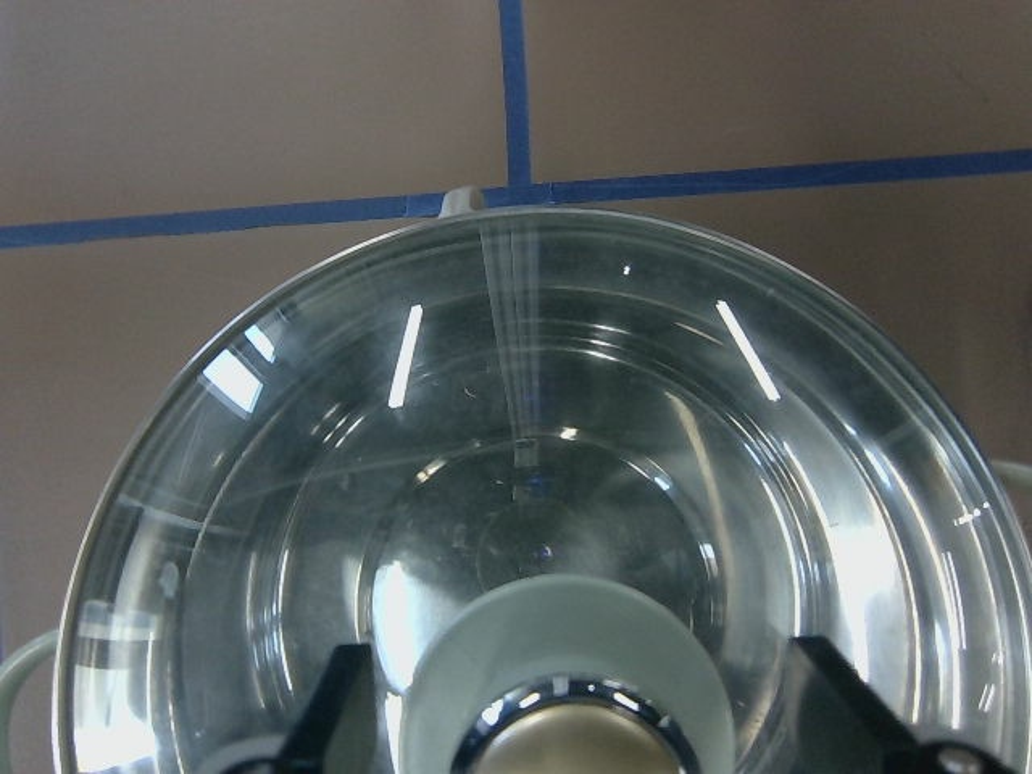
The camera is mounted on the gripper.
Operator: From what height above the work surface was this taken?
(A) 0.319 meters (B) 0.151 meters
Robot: (A) 0.319 meters
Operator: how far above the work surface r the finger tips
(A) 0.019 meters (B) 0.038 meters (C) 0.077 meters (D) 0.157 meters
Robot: (D) 0.157 meters
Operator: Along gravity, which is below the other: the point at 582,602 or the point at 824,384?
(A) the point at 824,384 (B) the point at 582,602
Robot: (A) the point at 824,384
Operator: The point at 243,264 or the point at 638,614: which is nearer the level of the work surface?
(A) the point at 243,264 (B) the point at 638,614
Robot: (A) the point at 243,264
